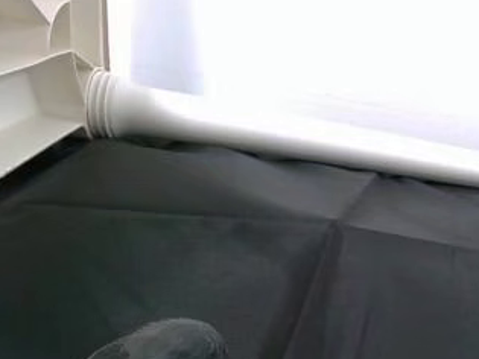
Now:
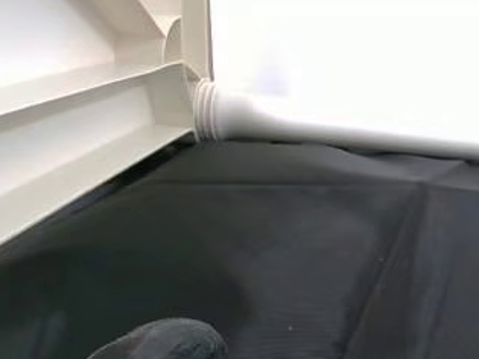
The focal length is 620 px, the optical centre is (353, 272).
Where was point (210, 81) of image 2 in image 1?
[105, 70]
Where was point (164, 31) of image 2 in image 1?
[50, 17]
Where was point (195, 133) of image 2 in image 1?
[87, 129]
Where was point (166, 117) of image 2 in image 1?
[53, 109]
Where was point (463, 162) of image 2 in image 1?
[375, 175]
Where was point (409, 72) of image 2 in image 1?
[322, 72]
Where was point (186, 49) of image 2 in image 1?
[76, 36]
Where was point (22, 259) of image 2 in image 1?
out of view
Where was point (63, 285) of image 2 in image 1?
out of view
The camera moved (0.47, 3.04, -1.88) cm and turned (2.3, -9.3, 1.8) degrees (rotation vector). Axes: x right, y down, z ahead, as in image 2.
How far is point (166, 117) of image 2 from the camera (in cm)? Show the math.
Match in image 1: (53, 109)
Lens distortion: small
Corrected for the turn = (53, 109) rotated by (-2.3, 9.3, -1.8) degrees = (167, 152)
Parallax in y = 152 − 117 = 35 px
Pixels from centre = 152 − 272 = -120 px
Depth = (focal length × move down − pixels from centre × move ahead) / parallax = (620 × 3.04 − (-120) × (-1.88)) / 35 = (1884.8 − 225.6) / 35 = 1659.2 / 35 = 47.4 cm
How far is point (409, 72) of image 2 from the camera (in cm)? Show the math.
Match in image 1: (322, 72)
Lens distortion: small
Corrected for the turn = (322, 72) rotated by (-2.3, 9.3, -1.8) degrees = (417, 98)
Parallax in y = 98 − 72 = 26 px
Pixels from centre = 98 − 272 = -174 px
Depth = (focal length × move down − pixels from centre × move ahead) / parallax = (620 × 3.04 − (-174) × (-1.88)) / 26 = (1884.8 − 327.12) / 26 = 1557.68 / 26 = 59.9 cm
